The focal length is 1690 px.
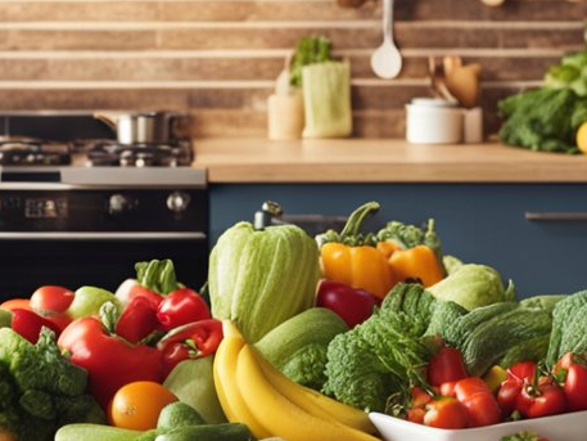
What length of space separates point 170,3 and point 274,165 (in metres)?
0.95

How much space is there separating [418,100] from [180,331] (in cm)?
310

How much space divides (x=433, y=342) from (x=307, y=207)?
8.29ft

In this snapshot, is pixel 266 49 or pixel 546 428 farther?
pixel 266 49

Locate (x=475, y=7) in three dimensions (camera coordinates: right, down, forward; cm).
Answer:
(56, -65, 523)

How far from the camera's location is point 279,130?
508 cm

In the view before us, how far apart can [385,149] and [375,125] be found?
389mm

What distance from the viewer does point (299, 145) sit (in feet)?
16.1

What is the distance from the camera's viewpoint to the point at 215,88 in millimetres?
5182

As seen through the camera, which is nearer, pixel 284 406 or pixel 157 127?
pixel 284 406

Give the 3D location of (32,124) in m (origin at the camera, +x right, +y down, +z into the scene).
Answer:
(-0.79, -0.29, 5.09)

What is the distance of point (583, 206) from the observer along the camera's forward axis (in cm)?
455

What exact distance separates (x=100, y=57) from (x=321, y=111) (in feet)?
2.30

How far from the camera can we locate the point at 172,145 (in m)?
4.77

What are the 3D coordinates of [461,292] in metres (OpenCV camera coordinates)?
(0.21, 0.09, 2.17)

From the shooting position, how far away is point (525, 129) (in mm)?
4850

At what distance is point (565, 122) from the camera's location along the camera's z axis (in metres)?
4.80

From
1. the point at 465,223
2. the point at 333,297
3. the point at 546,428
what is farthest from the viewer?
the point at 465,223

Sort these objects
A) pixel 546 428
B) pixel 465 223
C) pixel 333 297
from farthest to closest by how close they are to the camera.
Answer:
pixel 465 223
pixel 333 297
pixel 546 428

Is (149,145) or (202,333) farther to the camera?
(149,145)

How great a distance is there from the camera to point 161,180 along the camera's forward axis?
4.39 metres

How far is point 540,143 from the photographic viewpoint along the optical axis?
189 inches

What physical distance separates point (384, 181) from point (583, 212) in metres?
0.53
